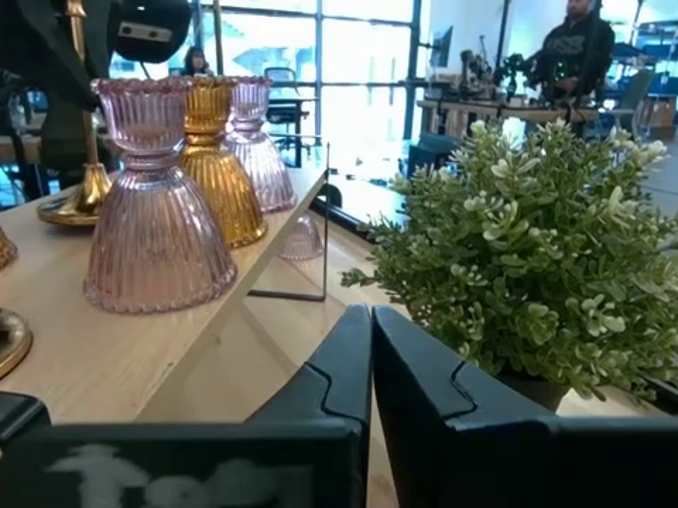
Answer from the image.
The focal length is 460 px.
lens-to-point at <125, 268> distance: 18.7 centimeters.
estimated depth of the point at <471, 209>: 22.2 centimeters.
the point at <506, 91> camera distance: 335.9 centimeters.
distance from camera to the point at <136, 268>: 18.7 centimeters.
